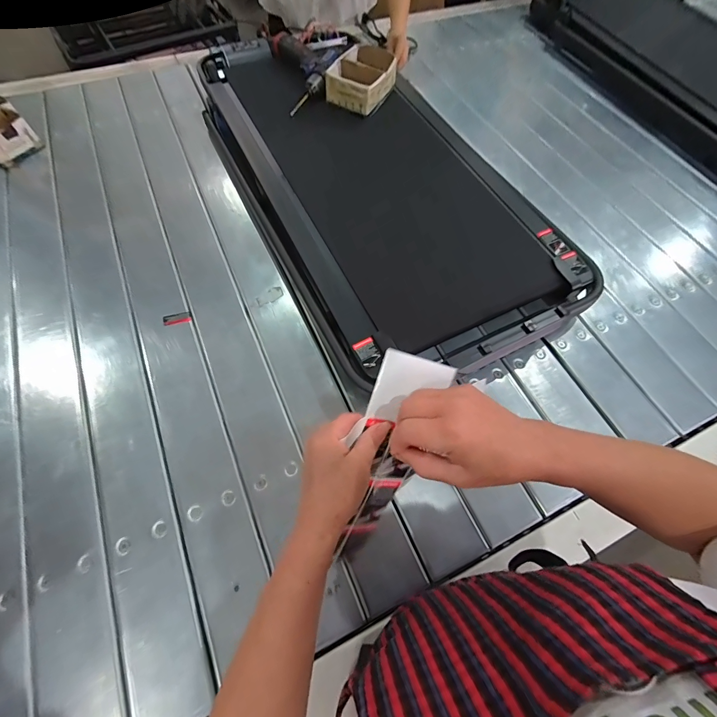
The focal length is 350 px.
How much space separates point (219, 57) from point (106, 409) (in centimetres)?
98.1

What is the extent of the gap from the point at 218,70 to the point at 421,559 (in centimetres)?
123.7

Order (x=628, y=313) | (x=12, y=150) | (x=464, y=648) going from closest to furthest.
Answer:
(x=464, y=648) → (x=628, y=313) → (x=12, y=150)

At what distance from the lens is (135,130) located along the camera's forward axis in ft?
3.131

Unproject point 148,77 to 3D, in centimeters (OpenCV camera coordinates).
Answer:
(-65.6, -87.8, 108.0)

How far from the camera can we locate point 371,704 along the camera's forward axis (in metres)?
0.202

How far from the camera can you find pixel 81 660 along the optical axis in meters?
0.441

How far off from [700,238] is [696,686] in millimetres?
1062

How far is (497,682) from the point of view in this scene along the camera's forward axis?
194 mm

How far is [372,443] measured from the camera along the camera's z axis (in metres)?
0.316

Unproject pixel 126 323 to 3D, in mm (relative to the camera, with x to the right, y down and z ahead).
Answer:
(-448, -68, 666)

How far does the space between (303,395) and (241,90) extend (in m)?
0.844

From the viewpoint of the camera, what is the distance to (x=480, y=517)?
0.526 metres

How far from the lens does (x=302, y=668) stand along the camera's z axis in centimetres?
25.9

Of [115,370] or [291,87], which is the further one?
[291,87]

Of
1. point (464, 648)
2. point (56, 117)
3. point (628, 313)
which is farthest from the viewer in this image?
point (56, 117)

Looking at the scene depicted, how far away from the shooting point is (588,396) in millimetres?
633

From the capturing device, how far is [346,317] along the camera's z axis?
23.92 inches

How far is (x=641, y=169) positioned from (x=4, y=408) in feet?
5.057

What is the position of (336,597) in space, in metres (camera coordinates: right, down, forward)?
(-0.031, 0.327, 0.473)

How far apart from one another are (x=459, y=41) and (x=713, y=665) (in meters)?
1.747

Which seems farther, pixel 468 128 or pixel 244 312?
pixel 468 128
